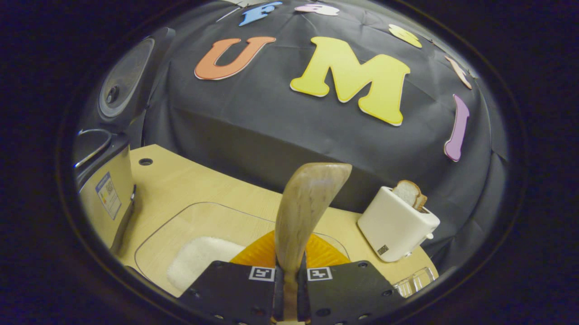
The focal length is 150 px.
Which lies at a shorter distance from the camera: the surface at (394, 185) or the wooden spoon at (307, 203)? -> The wooden spoon at (307, 203) is closest.
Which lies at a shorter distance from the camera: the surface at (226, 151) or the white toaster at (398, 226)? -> The white toaster at (398, 226) is closest.
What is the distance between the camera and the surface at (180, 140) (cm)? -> Roughly 51.4 cm.
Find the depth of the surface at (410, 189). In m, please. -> Estimated at 0.278 m.
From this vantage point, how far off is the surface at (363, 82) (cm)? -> Approximately 31.0 cm.
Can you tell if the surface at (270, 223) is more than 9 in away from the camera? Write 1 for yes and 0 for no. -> 1
